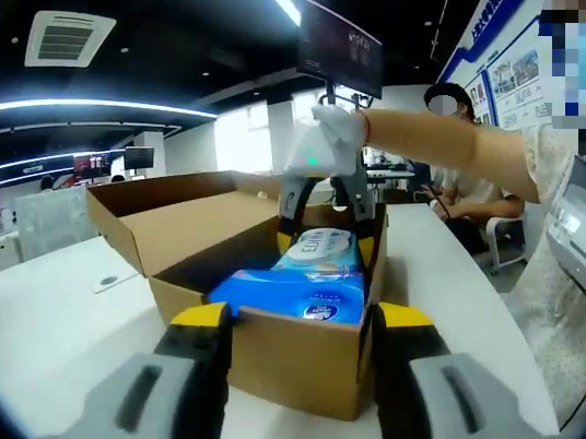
Along the camera's viewing axis, the spot at (x=288, y=131) is 4.6 m out.
The spot at (x=130, y=121) sits 4.0 m from the camera.
Of the spot at (x=124, y=190) and the spot at (x=277, y=43), the camera is farther from the spot at (x=277, y=43).
From the lens, the spot at (x=139, y=64) is about 2.1 m away.
The z-distance from the camera to the spot at (x=113, y=125) is 3.6 m.
The distance between the lens and the spot at (x=269, y=23) is 2.1 m.
